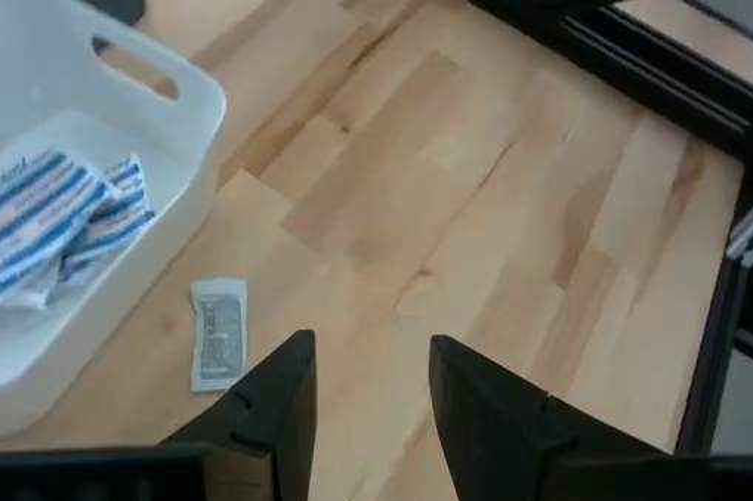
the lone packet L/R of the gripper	Left
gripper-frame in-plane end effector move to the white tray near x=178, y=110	Left by 0.097 meters, up by 0.049 meters
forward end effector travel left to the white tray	0.180 meters
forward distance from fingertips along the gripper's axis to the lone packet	0.138 meters
